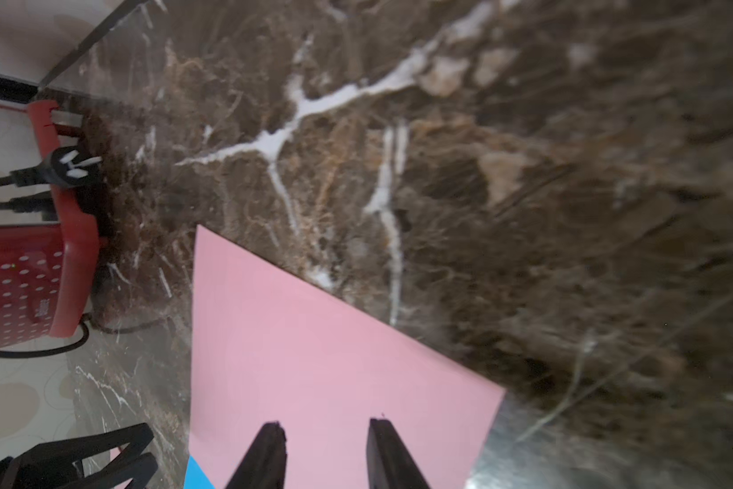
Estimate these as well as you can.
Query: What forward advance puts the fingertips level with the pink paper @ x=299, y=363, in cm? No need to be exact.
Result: 6 cm
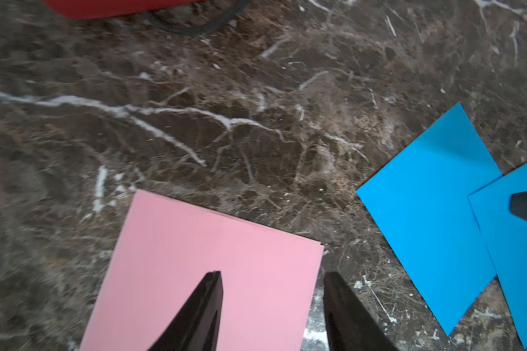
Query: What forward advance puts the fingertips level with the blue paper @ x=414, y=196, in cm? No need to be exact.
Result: 15 cm
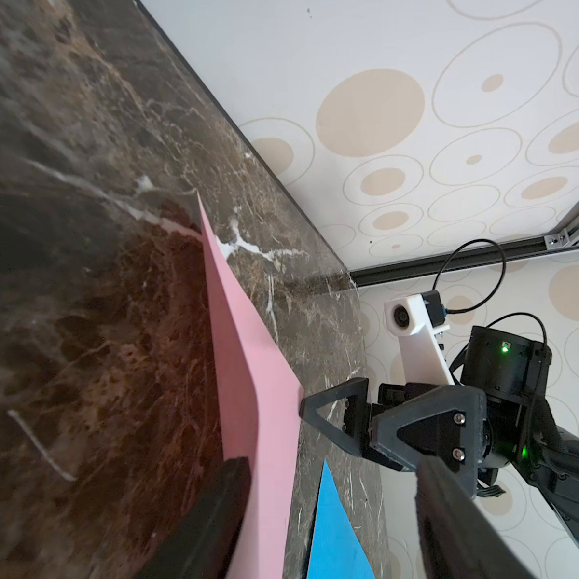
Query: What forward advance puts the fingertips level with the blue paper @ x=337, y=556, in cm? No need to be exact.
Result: 11 cm
